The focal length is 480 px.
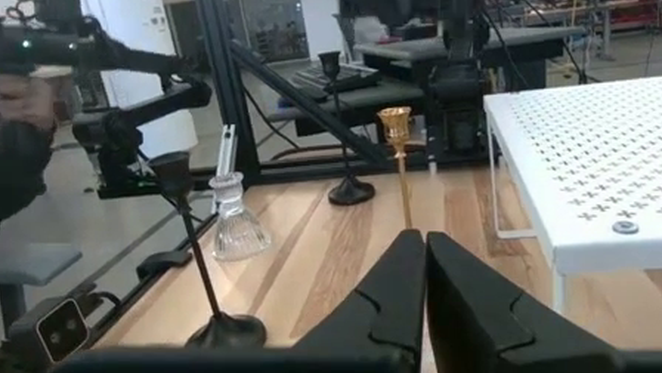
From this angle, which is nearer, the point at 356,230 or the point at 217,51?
the point at 356,230

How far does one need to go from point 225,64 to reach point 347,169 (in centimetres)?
25.1

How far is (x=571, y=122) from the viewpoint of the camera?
0.336m

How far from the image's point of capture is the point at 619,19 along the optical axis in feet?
12.500

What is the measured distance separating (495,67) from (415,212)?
64.7 centimetres

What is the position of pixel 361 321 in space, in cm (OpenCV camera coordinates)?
(0.4, 1.8, 6.5)

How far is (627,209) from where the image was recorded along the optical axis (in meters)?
0.197

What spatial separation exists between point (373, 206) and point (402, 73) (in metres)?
0.598

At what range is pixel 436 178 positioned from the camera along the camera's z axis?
0.715 metres

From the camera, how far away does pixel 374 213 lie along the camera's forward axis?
63.1 centimetres

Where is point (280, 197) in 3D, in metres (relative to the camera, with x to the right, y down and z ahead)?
(-0.076, 0.017, 0.759)

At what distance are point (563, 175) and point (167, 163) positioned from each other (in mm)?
271

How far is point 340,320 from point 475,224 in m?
0.514

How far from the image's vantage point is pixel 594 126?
31.5 cm

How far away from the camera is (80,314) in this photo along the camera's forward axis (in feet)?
1.476

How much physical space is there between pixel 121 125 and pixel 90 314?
0.460m

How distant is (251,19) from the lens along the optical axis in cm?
375.9

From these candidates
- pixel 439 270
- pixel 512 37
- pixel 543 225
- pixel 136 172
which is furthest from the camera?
pixel 512 37

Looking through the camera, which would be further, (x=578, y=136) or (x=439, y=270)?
(x=578, y=136)

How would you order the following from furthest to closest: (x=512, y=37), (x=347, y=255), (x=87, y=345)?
(x=512, y=37) → (x=347, y=255) → (x=87, y=345)

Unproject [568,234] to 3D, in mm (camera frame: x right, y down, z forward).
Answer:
(95, 19, 185)

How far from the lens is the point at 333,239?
1.918ft

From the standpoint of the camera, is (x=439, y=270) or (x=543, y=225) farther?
(x=543, y=225)
